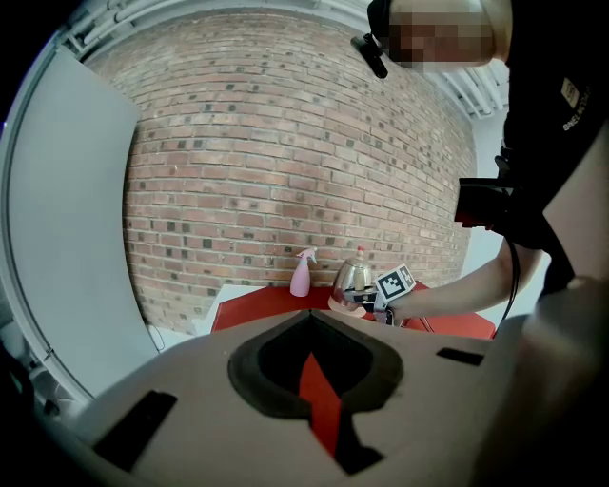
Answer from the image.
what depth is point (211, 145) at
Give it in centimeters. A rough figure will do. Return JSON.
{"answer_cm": 45}
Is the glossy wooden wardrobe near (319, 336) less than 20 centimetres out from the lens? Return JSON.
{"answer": null}
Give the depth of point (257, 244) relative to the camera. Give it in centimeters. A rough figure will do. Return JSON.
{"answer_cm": 58}
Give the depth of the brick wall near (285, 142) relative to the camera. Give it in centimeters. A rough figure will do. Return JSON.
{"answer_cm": 52}
